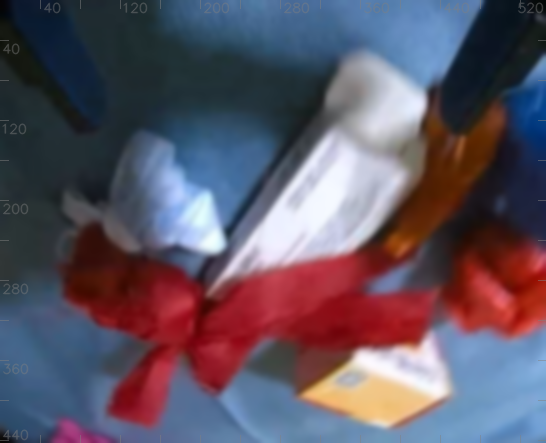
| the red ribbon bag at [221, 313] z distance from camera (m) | 0.16 |
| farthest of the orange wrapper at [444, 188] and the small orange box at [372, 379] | small orange box |
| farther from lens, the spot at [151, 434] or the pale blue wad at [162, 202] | spot at [151, 434] |
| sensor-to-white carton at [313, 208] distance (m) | 0.15 |
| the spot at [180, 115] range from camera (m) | 0.16 |
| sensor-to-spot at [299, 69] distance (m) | 0.15 |
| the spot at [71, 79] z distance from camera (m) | 0.09 |
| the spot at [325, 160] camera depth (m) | 0.14 |
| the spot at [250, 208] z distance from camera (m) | 0.17 |
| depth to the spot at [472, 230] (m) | 0.18 |
